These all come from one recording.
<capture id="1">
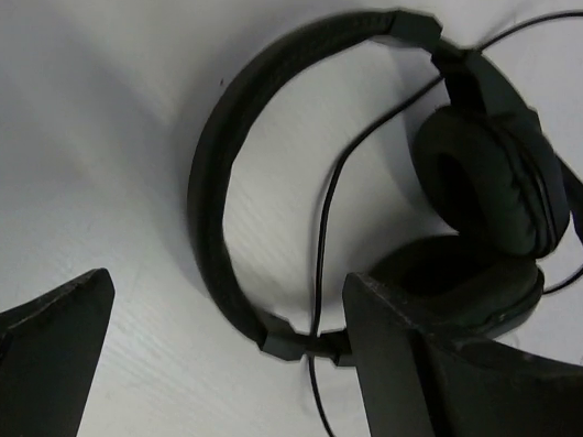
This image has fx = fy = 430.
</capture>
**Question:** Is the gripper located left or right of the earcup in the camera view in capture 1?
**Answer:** left

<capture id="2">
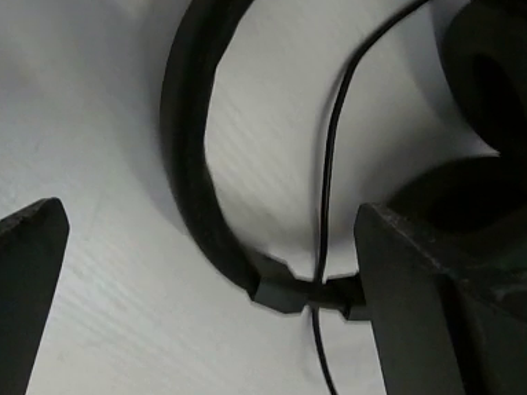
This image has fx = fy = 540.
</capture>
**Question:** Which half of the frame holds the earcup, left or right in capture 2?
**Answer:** right

